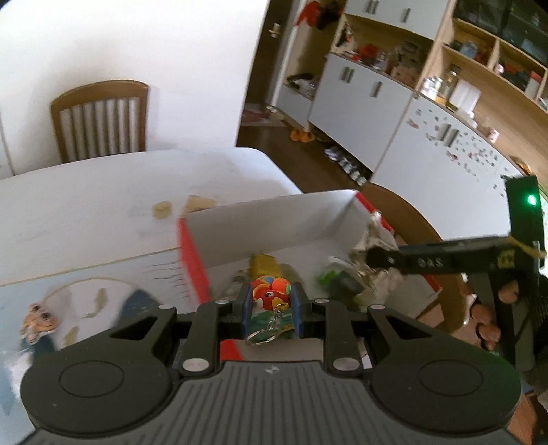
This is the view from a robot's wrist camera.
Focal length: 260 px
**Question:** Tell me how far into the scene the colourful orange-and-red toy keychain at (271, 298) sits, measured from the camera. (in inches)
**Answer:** approx. 5.5 inches

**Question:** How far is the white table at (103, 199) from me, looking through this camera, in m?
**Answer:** approx. 0.401 metres

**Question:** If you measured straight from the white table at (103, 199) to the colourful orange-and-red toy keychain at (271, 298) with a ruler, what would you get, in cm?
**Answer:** approx. 41.7 centimetres

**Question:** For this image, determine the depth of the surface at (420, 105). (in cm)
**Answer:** approx. 149.8 centimetres

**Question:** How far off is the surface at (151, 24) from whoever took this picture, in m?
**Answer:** approx. 0.738 metres

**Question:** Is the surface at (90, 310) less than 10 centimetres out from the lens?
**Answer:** no

